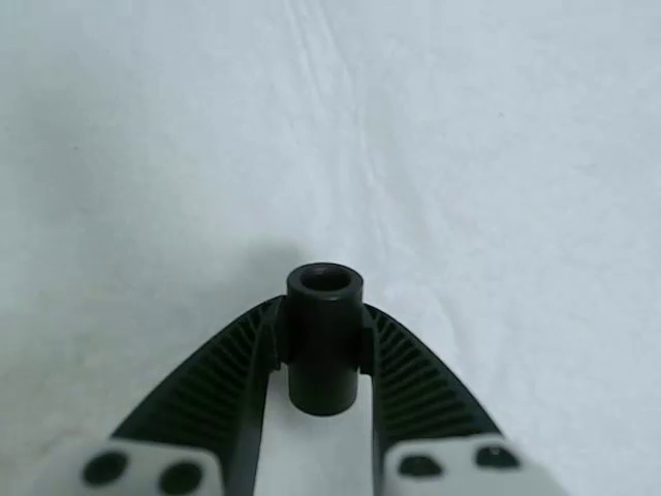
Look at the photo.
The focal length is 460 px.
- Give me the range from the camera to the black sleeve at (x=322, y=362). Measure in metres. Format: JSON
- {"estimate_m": 0.130}
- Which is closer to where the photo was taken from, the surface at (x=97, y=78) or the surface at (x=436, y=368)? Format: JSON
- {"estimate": "surface at (x=436, y=368)"}
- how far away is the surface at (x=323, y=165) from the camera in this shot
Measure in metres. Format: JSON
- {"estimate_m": 0.176}
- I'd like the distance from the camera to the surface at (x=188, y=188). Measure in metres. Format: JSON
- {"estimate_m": 0.166}
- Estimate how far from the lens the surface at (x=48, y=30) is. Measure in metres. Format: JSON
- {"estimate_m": 0.164}
